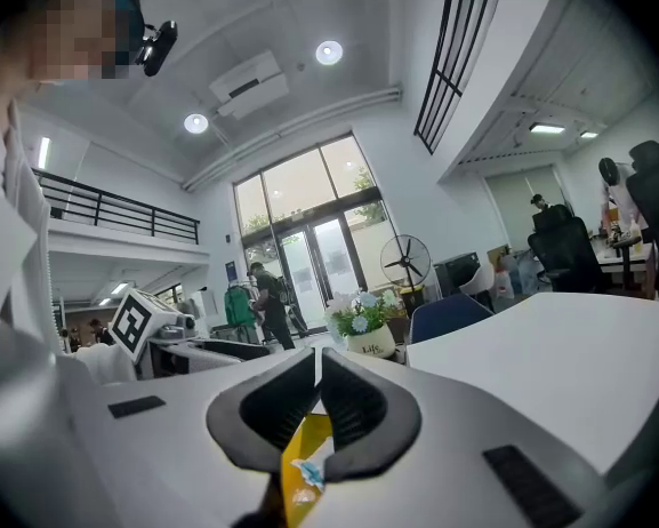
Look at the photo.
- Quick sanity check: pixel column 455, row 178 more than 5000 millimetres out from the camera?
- No
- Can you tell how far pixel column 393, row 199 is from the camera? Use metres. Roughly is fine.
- 3.28 metres
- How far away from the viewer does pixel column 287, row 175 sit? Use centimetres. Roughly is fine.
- 404 centimetres
